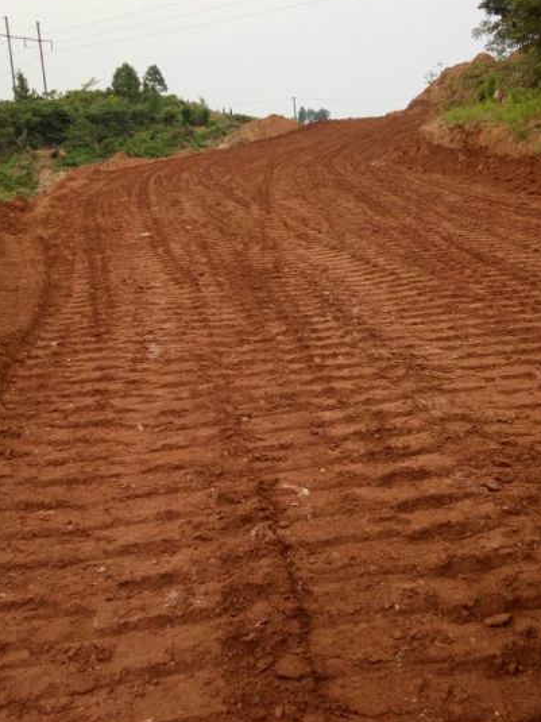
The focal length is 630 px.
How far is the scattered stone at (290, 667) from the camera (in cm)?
214.5
